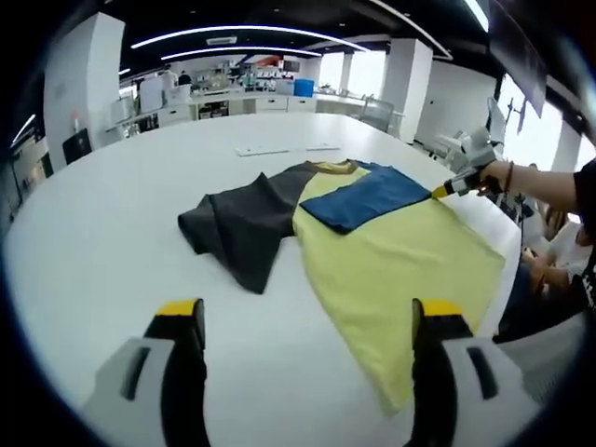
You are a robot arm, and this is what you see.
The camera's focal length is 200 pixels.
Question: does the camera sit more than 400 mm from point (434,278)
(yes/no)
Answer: no

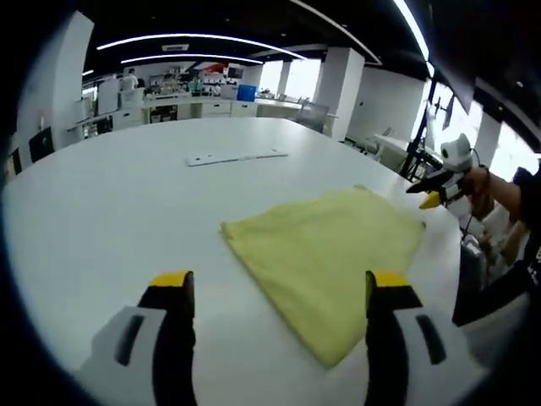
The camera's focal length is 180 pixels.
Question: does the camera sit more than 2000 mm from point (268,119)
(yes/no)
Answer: no

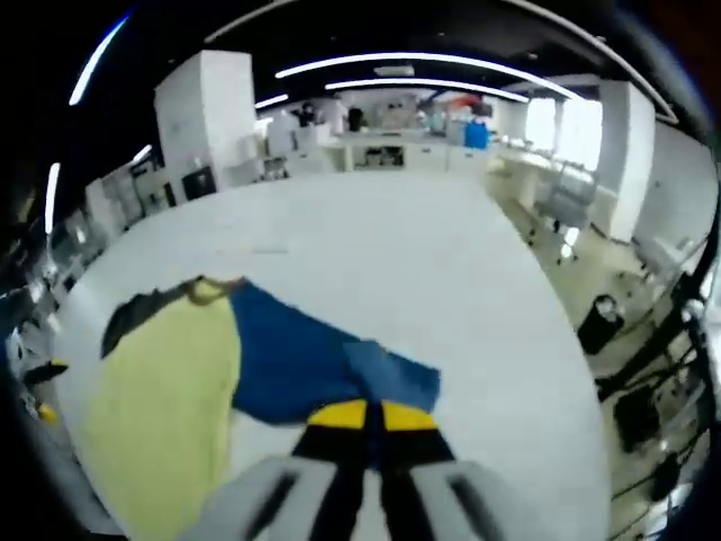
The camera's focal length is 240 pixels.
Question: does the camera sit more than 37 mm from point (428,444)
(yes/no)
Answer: yes

